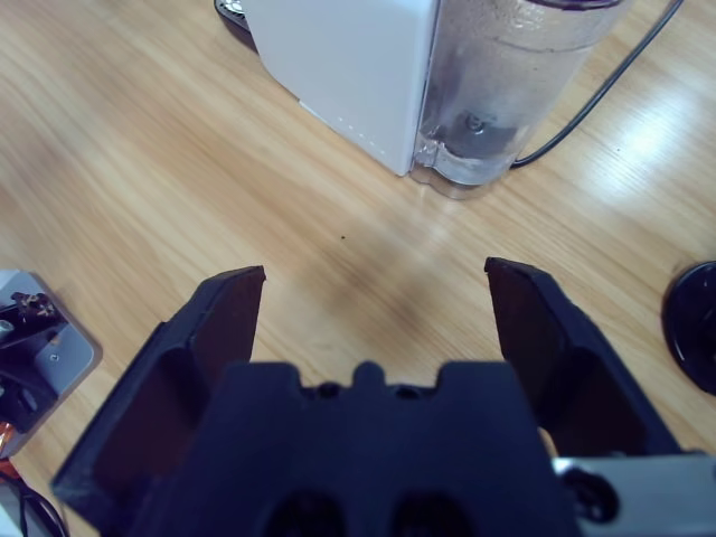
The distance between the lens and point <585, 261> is 0.271 meters.
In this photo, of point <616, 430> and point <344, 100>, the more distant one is point <344, 100>.
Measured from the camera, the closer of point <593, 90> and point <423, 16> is point <423, 16>.
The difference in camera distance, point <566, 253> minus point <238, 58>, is -0.055 meters.
